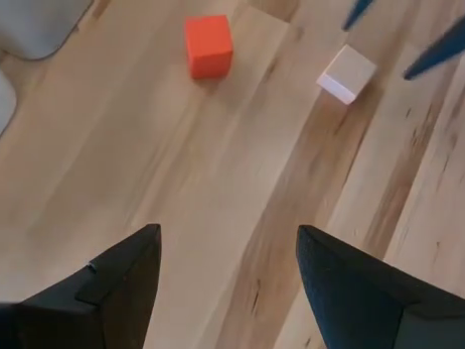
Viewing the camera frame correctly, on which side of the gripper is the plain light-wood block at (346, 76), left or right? right
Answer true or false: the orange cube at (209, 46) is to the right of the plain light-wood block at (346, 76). false
